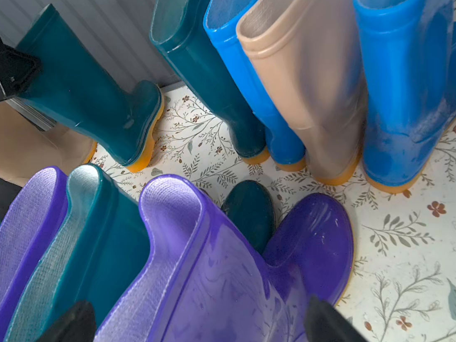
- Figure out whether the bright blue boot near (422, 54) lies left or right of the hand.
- right
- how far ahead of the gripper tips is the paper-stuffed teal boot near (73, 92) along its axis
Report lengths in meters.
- 0.377 m
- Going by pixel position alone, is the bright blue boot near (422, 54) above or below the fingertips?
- above
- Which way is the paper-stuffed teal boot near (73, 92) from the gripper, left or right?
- left
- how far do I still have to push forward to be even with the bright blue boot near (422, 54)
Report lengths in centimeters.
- 12.7 cm
